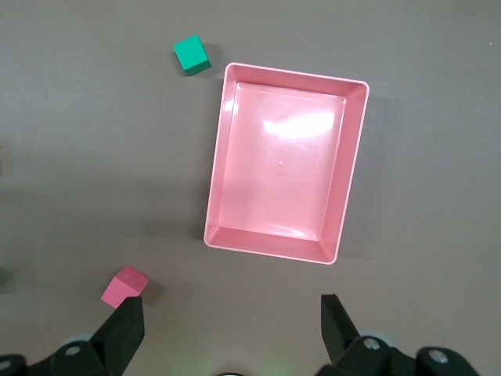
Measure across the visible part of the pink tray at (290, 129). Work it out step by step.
Actual span ≈ 32.7 cm
Opposite edges: (271, 255), (298, 72)
Span in the image = √((298 − 271)² + (255 − 72)²) = 185 px
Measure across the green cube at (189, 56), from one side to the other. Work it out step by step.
Actual span ≈ 5.0 cm
Opposite edges: (179, 61), (204, 50)
Span in the image = √((204 − 179)² + (61 − 50)²) = 27 px
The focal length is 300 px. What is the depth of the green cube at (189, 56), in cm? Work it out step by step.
Depth = focal length × actual span / span in the image = 300 × 5.0 / 27 = 55.6 cm
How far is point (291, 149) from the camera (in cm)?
61.5
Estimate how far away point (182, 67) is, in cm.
55.4
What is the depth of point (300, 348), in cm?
68.2
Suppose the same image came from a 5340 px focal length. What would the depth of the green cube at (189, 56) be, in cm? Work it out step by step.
Depth = focal length × actual span / span in the image = 5340 × 5.0 / 27 = 988.9 cm
